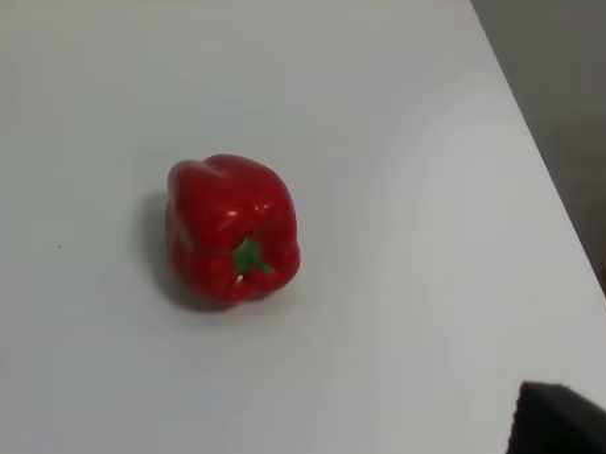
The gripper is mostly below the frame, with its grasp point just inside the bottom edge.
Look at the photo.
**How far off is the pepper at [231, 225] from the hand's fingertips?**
0.306m

